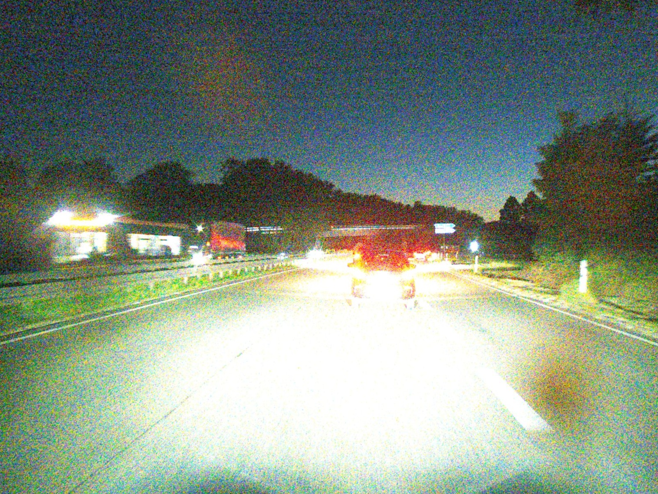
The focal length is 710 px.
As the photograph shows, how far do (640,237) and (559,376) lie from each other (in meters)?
14.3

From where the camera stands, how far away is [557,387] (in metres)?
7.91

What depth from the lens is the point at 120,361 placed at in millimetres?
9745

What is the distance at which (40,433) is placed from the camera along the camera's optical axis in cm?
592

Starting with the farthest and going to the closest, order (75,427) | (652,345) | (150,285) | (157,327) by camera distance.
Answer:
(150,285) > (157,327) > (652,345) > (75,427)

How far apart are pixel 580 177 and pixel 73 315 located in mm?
20348

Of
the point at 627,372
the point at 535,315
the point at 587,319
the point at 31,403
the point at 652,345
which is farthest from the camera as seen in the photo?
the point at 535,315

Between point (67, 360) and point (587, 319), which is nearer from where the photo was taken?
point (67, 360)

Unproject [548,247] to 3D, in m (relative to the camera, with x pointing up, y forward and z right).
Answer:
(-0.02, 30.67, 9.64)

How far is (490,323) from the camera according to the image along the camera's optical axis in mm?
14693

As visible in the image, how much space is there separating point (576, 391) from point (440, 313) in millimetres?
9381

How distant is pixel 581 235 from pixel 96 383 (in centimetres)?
2437

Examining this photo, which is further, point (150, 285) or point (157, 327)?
point (150, 285)

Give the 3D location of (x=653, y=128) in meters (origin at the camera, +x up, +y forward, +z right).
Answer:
(4.97, 30.37, 14.25)

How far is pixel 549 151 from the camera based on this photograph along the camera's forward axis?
30.2 meters

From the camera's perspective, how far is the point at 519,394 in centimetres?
751

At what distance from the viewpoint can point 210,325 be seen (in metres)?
14.0

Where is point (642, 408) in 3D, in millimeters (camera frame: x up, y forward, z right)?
(-1501, 6734, 3049)

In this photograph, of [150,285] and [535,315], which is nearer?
[535,315]

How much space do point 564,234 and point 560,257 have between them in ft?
3.50

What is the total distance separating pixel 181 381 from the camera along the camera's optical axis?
8.19 metres

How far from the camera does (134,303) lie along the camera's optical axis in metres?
18.6

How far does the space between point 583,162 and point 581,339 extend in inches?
749
